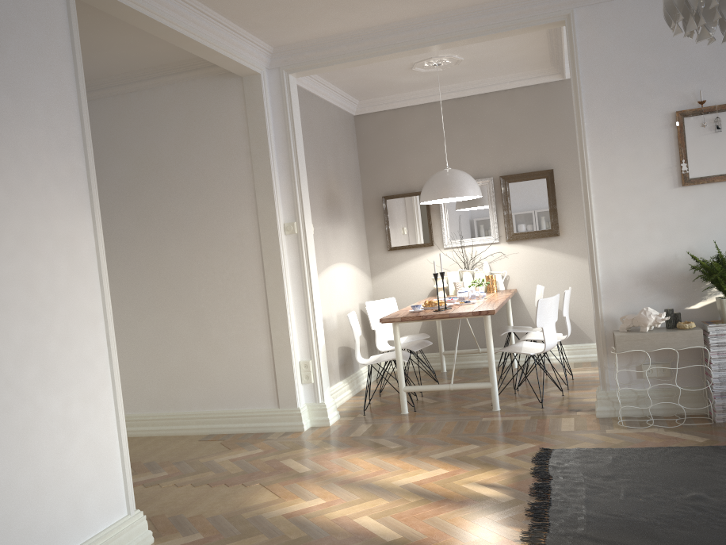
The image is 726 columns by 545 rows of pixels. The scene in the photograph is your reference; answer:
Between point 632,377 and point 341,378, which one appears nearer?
point 632,377

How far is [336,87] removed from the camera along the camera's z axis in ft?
21.1

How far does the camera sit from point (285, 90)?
5174mm

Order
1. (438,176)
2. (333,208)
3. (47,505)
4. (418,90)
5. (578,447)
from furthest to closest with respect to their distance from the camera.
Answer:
(418,90) > (333,208) > (438,176) > (578,447) > (47,505)

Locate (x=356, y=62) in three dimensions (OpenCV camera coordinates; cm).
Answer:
(-5, -151, 506)

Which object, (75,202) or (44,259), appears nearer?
(44,259)

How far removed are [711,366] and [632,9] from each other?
89.5 inches

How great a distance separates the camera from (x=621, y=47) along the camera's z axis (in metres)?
4.52

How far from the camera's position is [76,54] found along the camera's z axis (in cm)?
311

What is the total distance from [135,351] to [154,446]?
2.62 feet

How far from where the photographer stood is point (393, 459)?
13.7 feet

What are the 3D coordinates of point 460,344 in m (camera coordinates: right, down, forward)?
(0.97, 0.72, 7.06)

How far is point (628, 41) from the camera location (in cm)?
450

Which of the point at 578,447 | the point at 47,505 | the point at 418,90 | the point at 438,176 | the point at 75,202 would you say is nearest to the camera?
the point at 47,505

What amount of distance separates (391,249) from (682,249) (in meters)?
3.21

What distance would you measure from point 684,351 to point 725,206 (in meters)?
0.94

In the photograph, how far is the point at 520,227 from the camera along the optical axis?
6.83 metres

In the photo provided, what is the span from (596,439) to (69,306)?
3.01 metres

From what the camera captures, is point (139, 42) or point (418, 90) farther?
point (418, 90)

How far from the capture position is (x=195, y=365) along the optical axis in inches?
212

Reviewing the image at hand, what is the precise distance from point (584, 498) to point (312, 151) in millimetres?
3717

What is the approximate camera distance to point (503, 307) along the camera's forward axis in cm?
692

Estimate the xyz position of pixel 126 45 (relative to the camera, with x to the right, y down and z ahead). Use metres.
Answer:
(-1.58, -1.51, 4.68)
